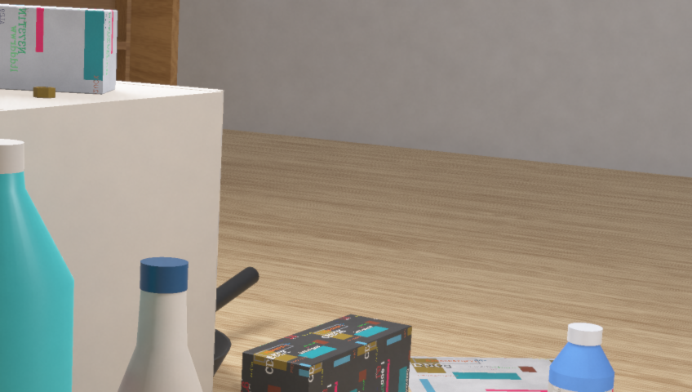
[request] Please determine whether the bottle at <582, 363> is closer to the camera than the nut at <44, 92>. Format: JSON
[reply] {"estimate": false}
[request] What's the depth of the surface at <603, 29> in this frame in cm? A rough figure will do. Format: JSON
[reply] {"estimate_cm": 337}
[request] which is deeper the surface at <313, 302> or the surface at <632, 18>
Format: JSON
[reply] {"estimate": "surface at <632, 18>"}
[request] For the surface at <100, 369> and the surface at <439, 382>, which is farther from the camera? Format: JSON
[reply] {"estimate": "surface at <439, 382>"}
[request] Find how much deeper the surface at <648, 319> is than the surface at <372, 360> in this image. Use cm. A rough figure will do. Format: JSON
[reply] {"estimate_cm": 58}
[request] What's the straight distance from the nut at <44, 92> over to the surface at <372, 360> in cm? A rough figure will do. Format: JSON
[reply] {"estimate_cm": 42}
